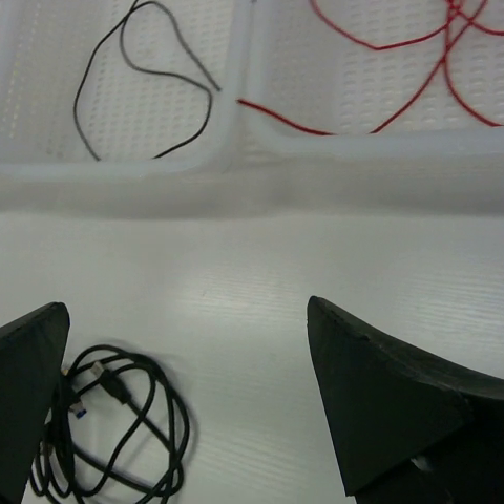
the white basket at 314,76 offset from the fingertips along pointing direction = 0.25 m
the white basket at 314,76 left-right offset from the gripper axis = right: 0.10 m
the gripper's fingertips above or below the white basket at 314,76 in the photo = below
